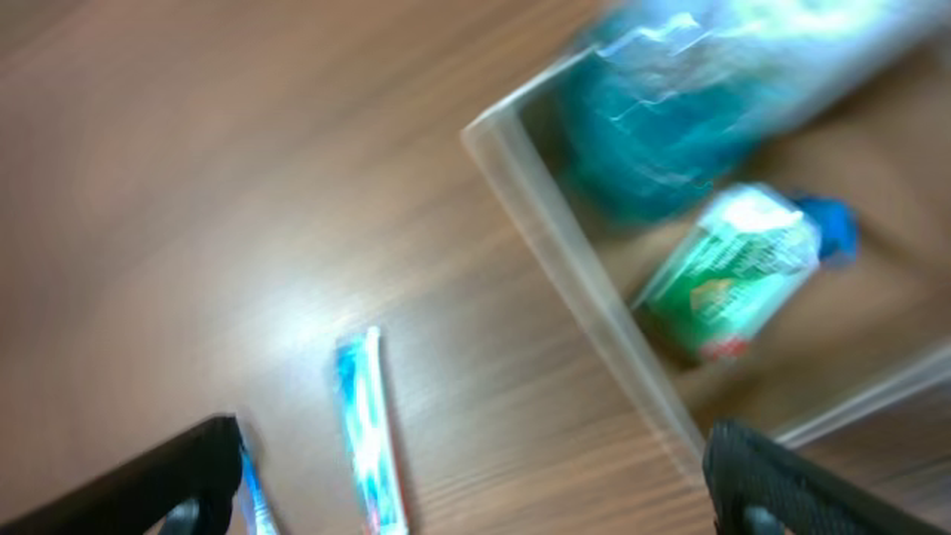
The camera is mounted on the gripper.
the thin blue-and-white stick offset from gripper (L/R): left 2.8 inches
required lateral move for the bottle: right
